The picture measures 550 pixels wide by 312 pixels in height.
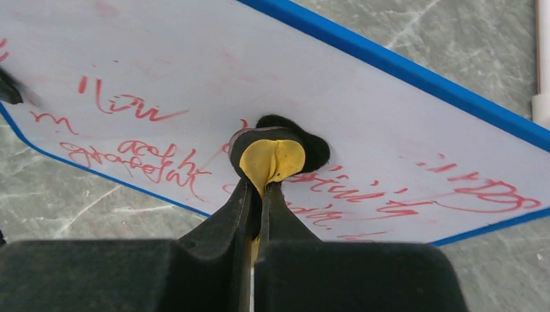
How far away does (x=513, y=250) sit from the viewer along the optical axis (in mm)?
293

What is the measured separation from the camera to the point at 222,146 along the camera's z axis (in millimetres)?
185

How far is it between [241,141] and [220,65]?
0.034 m

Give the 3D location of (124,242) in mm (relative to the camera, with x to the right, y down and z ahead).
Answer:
(-16, 9, 34)

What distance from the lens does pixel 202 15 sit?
118 millimetres

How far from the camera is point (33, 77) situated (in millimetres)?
167

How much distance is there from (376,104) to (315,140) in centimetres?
3.6

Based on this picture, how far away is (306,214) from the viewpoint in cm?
22.7

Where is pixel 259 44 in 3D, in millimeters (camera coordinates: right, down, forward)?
(-6, -44, 121)

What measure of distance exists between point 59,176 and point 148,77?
216 mm

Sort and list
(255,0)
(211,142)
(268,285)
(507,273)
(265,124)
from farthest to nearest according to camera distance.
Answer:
1. (507,273)
2. (211,142)
3. (265,124)
4. (255,0)
5. (268,285)

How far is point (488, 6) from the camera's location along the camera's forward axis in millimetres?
303

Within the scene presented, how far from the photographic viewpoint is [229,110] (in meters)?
0.156

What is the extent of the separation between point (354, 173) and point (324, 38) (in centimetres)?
8.3

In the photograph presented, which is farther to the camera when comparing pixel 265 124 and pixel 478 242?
pixel 478 242

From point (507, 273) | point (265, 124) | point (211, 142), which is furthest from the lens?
point (507, 273)

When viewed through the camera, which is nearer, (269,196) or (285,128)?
(269,196)

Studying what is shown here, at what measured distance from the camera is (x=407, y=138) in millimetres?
140

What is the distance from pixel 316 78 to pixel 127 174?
182 mm

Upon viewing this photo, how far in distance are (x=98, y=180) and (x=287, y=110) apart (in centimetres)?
23.7

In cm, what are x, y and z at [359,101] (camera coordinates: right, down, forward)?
(3.6, -2.3, 13.0)

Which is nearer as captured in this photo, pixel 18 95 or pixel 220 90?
pixel 220 90

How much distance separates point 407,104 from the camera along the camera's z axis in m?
0.125
